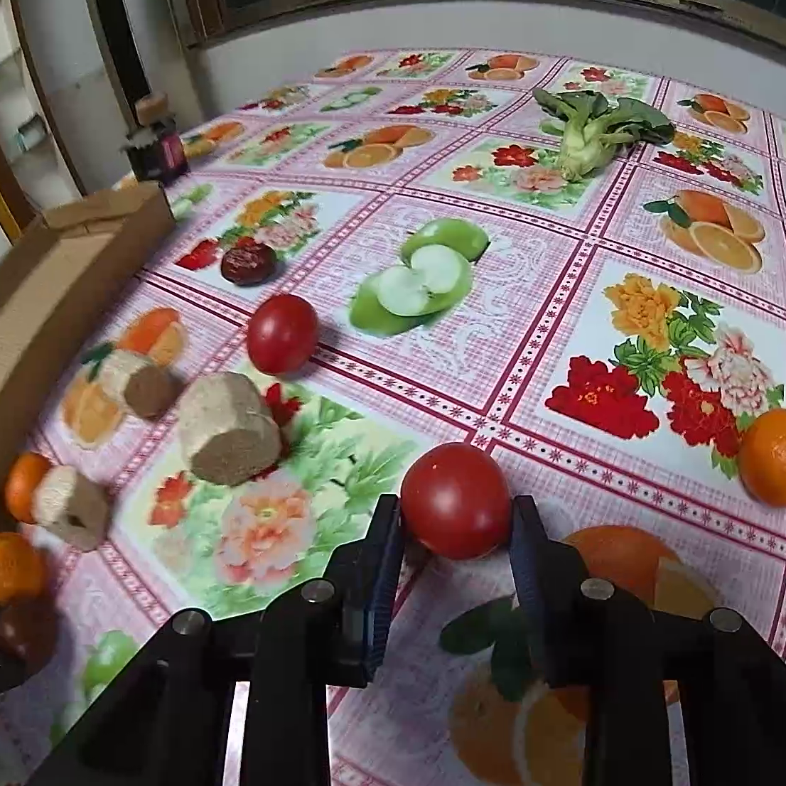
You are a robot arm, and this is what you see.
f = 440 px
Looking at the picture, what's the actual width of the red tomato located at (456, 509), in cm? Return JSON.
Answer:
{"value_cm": 2.9}
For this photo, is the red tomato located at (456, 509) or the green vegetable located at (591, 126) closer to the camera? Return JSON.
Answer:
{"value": "red tomato"}
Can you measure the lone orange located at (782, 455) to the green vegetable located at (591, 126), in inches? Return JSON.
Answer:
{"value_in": 9.7}
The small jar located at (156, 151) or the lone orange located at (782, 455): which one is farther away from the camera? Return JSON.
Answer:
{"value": "small jar"}
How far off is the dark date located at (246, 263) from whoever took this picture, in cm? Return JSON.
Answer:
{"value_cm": 19.4}
